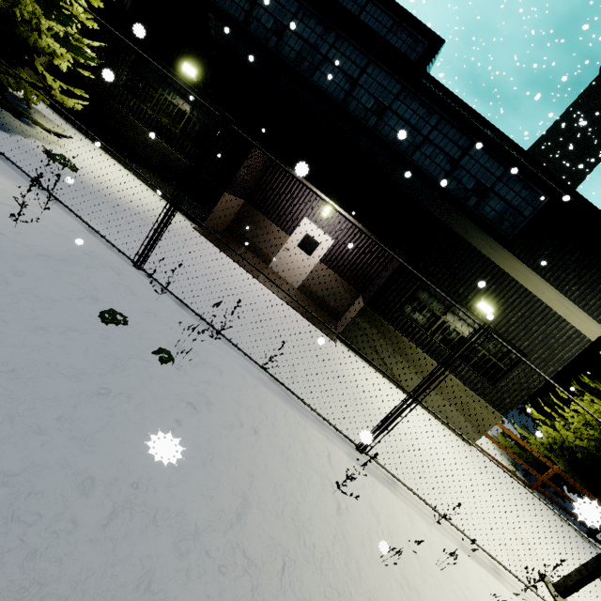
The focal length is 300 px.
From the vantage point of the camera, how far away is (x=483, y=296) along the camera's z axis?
31.0ft

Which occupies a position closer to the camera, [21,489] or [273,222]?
[21,489]

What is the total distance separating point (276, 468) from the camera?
12.6 feet

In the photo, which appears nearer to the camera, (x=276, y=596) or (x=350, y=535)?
(x=276, y=596)

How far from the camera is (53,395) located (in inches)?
110

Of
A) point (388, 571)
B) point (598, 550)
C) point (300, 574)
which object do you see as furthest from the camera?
point (598, 550)

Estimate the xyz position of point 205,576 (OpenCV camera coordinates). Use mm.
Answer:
(-771, 2228, 2430)

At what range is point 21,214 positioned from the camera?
14.0 feet

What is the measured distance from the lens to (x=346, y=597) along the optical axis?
3055 mm

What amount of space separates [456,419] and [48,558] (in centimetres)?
1114

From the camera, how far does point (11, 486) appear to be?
2.11 m

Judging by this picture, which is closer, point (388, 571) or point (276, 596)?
point (276, 596)

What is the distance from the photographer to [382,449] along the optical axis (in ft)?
20.1

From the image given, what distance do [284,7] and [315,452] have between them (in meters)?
11.9

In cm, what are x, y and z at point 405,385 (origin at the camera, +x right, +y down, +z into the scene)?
(361, 293, 1035)

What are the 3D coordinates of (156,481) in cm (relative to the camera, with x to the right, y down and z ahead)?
(-133, 166, 277)

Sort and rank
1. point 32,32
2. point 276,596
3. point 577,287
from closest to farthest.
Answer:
point 276,596 < point 32,32 < point 577,287

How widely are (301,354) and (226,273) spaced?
3217mm

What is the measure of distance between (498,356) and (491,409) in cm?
184

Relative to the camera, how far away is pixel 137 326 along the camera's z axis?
4.30 metres

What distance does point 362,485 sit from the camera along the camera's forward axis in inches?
186

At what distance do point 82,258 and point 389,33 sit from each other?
1321 cm

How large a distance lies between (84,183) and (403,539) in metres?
9.55
